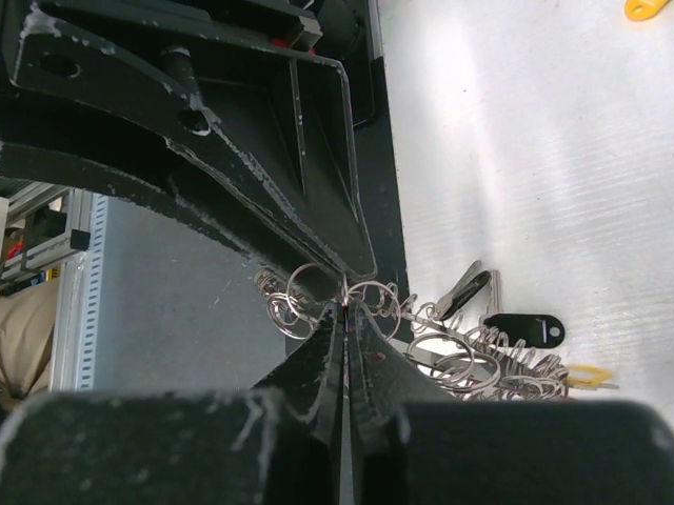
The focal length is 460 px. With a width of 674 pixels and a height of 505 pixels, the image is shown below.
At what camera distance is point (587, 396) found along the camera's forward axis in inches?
10.55

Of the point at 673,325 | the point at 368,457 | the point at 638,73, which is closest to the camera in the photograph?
the point at 368,457

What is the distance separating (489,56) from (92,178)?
0.314 meters

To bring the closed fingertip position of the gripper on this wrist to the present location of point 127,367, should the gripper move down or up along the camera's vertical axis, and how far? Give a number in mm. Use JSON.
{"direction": "down", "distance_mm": 121}

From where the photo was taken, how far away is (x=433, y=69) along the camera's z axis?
38.2 cm

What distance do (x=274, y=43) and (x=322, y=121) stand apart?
1.24 inches

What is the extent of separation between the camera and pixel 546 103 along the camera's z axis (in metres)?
0.320

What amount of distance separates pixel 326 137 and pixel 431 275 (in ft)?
0.651

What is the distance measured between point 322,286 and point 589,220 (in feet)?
0.688

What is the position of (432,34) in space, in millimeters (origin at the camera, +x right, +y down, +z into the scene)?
(83, -189, 390)

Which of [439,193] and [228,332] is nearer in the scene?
[439,193]

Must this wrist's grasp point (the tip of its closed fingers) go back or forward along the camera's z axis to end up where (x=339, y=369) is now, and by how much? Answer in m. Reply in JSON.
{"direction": "back", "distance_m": 0.058}

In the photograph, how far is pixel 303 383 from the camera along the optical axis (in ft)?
0.266

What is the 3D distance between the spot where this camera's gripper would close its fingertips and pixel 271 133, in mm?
65

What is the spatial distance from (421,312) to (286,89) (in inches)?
8.99

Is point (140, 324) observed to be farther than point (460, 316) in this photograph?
Yes

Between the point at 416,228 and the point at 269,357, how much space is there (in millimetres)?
184

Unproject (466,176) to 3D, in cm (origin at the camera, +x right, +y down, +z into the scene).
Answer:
(9.9, -5.8, 34.5)

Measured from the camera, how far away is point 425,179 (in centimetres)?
36.5

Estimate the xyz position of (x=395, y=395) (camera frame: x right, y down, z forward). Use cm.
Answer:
(1.0, 2.4, 7.5)

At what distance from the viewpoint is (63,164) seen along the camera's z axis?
0.142 m

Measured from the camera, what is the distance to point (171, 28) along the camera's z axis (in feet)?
0.413

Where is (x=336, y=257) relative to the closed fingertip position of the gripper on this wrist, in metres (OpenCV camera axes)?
(-0.004, -0.017, 0.007)

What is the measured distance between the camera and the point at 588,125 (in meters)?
0.300

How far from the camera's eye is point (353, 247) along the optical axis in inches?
6.45

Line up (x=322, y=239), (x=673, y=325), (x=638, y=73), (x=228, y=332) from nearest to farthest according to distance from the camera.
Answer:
(x=322, y=239), (x=673, y=325), (x=638, y=73), (x=228, y=332)
